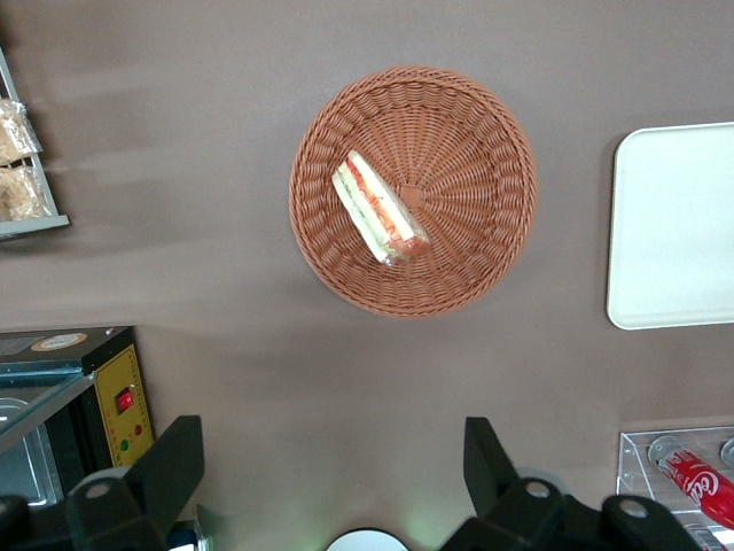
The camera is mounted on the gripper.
### Can you see the basket?
Yes.

### What's the camera's distance to the sandwich at (379, 209)? Use inches.
Roughly 19.0 inches.

